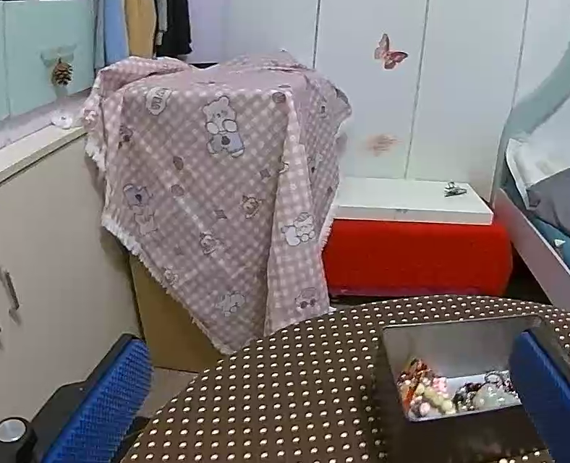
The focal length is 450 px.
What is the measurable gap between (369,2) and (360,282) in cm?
100.6

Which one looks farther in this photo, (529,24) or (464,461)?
(529,24)

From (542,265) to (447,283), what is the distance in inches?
14.35

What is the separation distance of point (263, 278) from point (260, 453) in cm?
77.3

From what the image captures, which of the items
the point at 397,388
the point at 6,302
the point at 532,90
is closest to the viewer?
the point at 397,388

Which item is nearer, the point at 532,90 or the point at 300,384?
the point at 300,384

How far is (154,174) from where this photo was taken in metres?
1.01

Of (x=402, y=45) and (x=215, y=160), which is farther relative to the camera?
(x=402, y=45)

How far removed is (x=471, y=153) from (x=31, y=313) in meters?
1.59

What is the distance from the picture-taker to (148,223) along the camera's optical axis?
1065mm

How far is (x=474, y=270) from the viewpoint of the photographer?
147.5cm

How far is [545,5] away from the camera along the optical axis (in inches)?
52.65

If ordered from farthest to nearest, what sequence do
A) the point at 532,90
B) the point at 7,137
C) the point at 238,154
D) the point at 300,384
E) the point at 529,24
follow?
1. the point at 532,90
2. the point at 529,24
3. the point at 238,154
4. the point at 7,137
5. the point at 300,384

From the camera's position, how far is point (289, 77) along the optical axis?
1099 millimetres

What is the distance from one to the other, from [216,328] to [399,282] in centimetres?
70.2

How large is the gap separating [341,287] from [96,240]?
2.840 feet

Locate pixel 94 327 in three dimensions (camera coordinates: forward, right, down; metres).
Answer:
(1.008, -0.469, 0.236)

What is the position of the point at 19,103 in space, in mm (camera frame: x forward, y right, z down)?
(783, -558, -255)

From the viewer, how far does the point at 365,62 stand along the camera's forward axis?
154.0 cm

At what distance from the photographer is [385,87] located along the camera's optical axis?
1573 millimetres

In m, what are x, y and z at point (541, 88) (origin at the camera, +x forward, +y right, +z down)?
(1.475, 0.994, -0.557)

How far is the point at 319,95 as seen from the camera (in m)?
1.27

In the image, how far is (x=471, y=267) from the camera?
147.3cm
